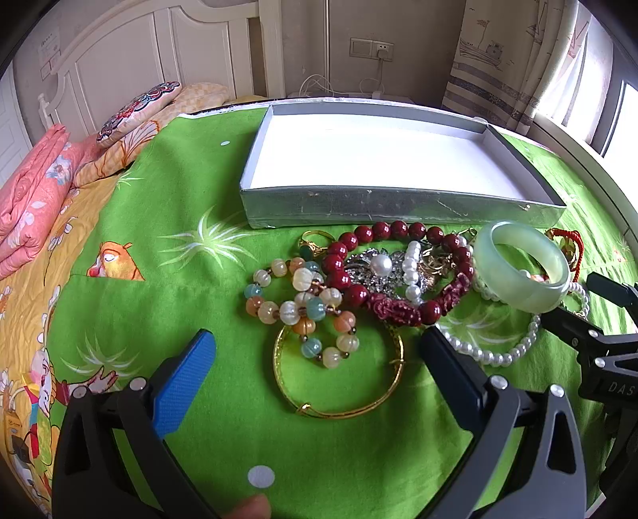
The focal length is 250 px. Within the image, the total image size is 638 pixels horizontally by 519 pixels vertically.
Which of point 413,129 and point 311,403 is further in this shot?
point 413,129

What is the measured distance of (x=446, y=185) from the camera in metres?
0.19

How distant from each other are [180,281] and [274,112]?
0.695ft

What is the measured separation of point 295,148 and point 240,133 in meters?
0.09

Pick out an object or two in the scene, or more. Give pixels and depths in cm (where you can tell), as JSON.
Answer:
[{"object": "dark red bead bracelet", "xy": [398, 272]}, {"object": "curtain", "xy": [507, 59]}, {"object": "sparkly pearl brooch", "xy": [379, 267], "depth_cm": 12.5}, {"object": "gold bangle", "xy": [339, 375]}, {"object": "grey box", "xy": [398, 208], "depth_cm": 14.7}, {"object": "pastel bead bracelet", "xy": [303, 307]}]

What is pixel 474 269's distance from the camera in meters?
0.13

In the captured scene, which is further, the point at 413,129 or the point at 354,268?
the point at 413,129

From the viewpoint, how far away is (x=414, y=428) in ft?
0.28

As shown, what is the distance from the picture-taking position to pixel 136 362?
0.10 m

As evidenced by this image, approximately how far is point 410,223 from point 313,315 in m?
0.10

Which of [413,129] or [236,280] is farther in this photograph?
[413,129]

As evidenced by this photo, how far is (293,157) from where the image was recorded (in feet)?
0.68

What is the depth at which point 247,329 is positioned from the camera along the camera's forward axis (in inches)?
4.61

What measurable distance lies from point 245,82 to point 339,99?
2.325 feet

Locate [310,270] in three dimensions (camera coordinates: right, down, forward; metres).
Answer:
(-0.004, 0.004, 0.126)

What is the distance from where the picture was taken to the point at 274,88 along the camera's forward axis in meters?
0.78

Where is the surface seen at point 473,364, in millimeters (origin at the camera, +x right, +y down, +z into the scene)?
(58, 38, 73)

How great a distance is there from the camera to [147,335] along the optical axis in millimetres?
111
